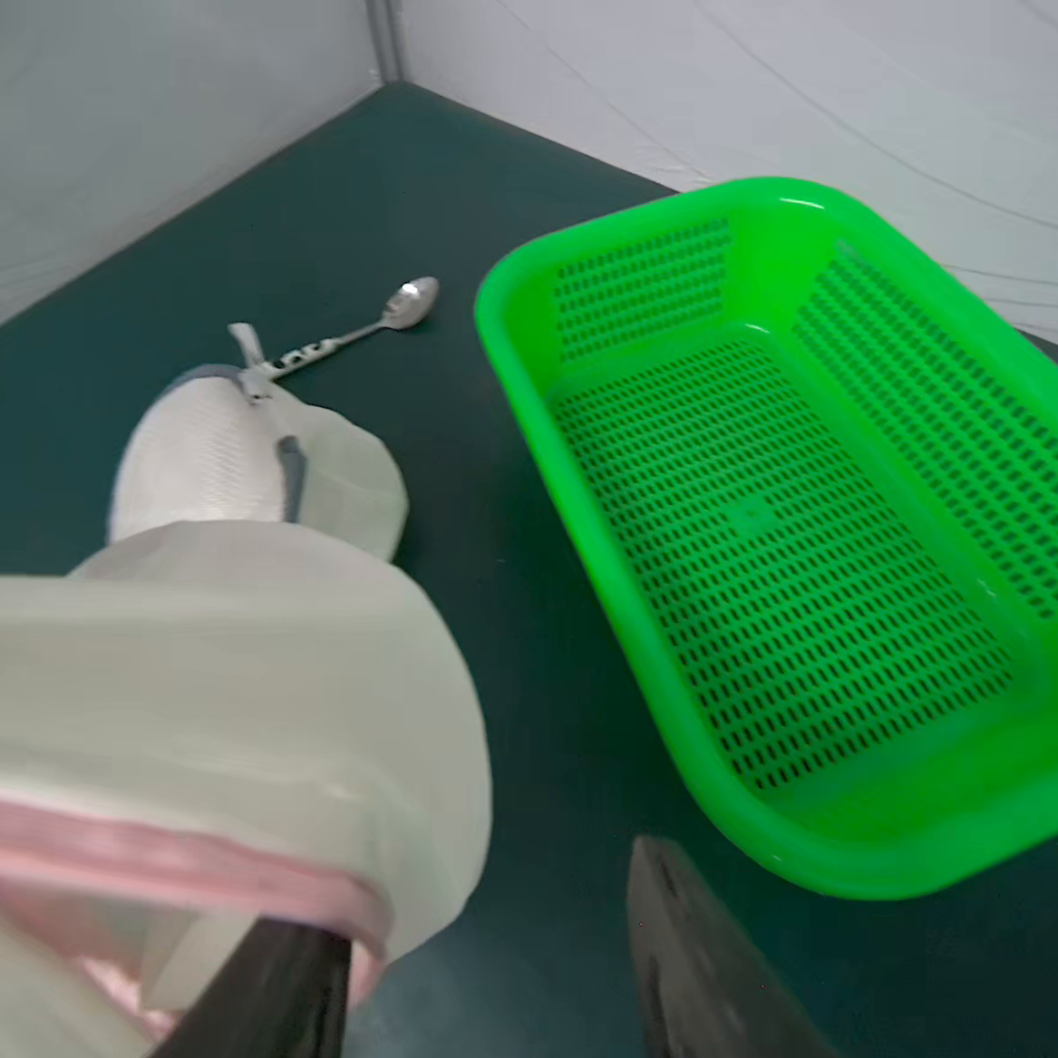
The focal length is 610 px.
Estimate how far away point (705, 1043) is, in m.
0.068
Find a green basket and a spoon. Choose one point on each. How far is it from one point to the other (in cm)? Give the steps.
Green basket: at (947, 625), depth: about 36.4 cm
Spoon: at (410, 304), depth: about 52.5 cm
Gap in the image plane: about 41.1 cm
Depth gap = 52.5 - 36.4 = 16.1 cm
Straight-line distance = sqrt(gap in the image plane^2 + depth gap^2) = sqrt(41.1^2 + 16.1^2) = 44.1 cm
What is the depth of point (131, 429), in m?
0.496
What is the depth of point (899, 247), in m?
0.392
